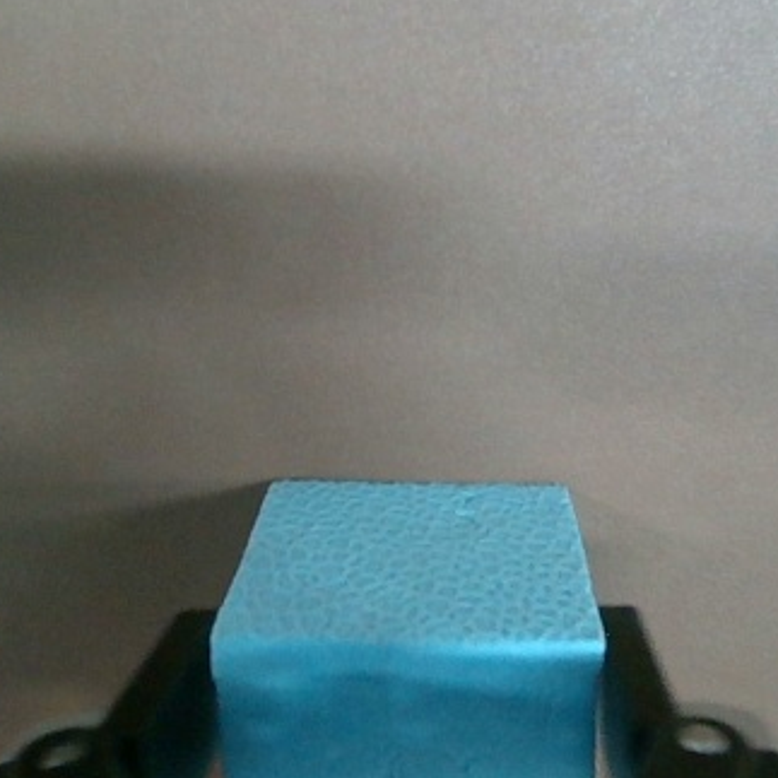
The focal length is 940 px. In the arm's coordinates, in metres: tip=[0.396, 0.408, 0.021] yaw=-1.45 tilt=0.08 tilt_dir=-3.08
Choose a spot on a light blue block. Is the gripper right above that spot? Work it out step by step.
Light blue block: pixel (408, 634)
Where the gripper would land: (409, 641)
Gap right in the picture: about 0.002 m
Gap up in the picture: about 0.017 m
Picture right, in the arm's axes = (cos(yaw), sin(yaw)) = (cos(-1.45), sin(-1.45)) = (0.121, -0.993)
Picture up, in the arm's axes = (-sin(yaw), cos(yaw)) = (0.993, 0.121)
Move = gap right * picture right + gap up * picture up = 0.002 * (0.121, -0.993) + 0.017 * (0.993, 0.121) = (0.017, 0.000) m
Target = tip + move = (0.396, 0.408) + (0.017, 0.000) = (0.413, 0.408) m
Length of the move = sqrt(0.017^2 + 0.000^2) = 0.017 m
Lined up (within 0.02 m)? 0.017 < 0.02, so yes
